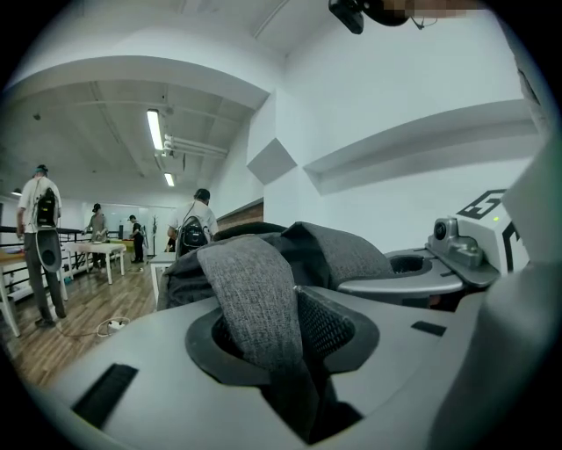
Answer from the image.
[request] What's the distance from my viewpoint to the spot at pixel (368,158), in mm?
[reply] 575
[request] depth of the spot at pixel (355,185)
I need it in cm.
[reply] 64.3
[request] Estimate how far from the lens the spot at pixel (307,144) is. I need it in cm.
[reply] 74.6
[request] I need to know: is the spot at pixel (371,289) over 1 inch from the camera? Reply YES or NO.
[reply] YES.
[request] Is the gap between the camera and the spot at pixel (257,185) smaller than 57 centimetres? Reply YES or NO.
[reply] NO.
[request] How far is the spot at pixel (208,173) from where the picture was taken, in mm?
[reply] 4284
